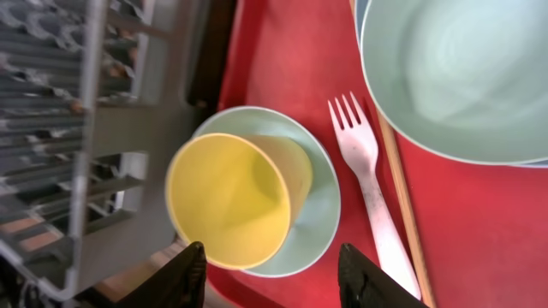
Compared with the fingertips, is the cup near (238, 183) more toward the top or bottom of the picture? top
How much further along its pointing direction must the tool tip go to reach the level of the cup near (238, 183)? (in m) 0.107
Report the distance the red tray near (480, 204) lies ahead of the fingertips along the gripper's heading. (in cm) 7.7
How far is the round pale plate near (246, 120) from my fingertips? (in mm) 110
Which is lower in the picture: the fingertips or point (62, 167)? the fingertips
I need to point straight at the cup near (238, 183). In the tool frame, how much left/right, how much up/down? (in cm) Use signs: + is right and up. (-2.5, -3.5)
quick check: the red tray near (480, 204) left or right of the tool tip right
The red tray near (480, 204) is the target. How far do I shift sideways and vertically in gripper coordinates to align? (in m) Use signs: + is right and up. (0.134, -0.032)
